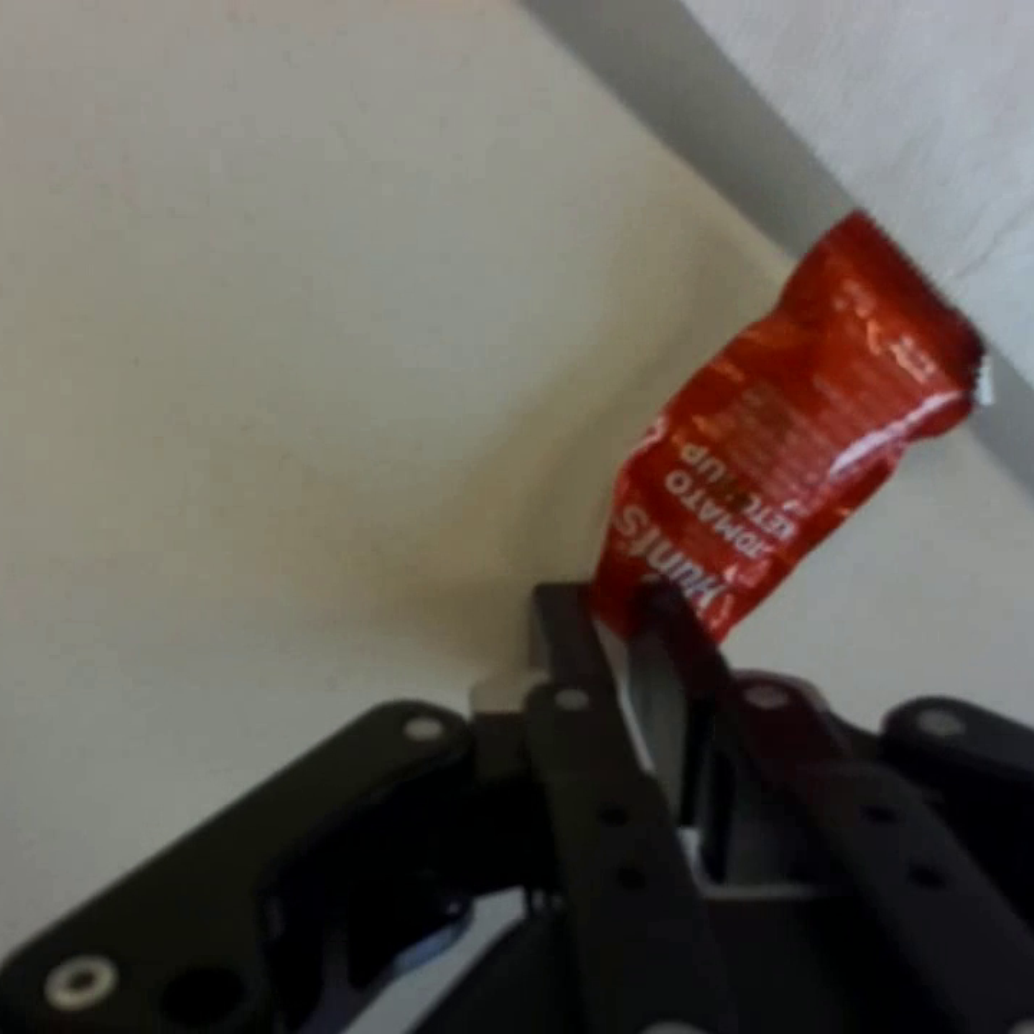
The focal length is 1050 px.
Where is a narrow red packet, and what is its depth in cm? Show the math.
Position in the image: (840, 382)
Opposite edges: (693, 375), (837, 525)
Apparent size = sqrt((837 - 693)**2 + (525 - 375)**2) = 208 px
Real size ~ 3.0 cm
Distance = focal length * real size / apparent size = 1050 * 3.0 / 208 = 15.1 cm
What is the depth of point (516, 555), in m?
0.168
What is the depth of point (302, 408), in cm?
16.0
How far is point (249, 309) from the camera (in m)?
0.156
